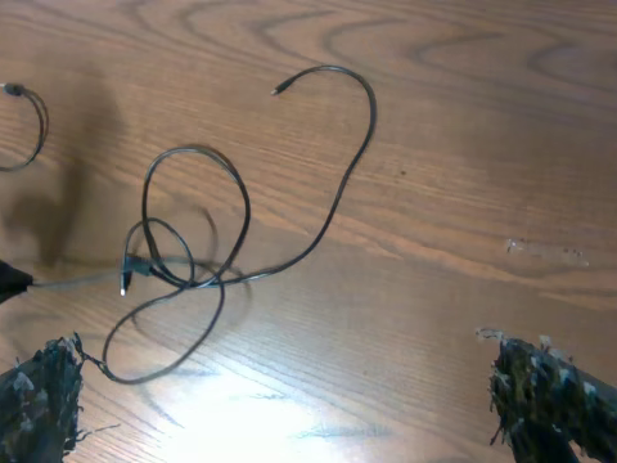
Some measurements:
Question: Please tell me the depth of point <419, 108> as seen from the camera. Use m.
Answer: Maybe 0.50 m.

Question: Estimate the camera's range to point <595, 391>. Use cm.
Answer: The camera is 7 cm from point <595, 391>.

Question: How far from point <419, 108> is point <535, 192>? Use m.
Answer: Roughly 0.16 m in a straight line.

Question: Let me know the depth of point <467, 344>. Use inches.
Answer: Maybe 18 in.

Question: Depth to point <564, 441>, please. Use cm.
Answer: Looks like 8 cm.

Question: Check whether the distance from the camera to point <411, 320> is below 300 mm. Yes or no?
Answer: no

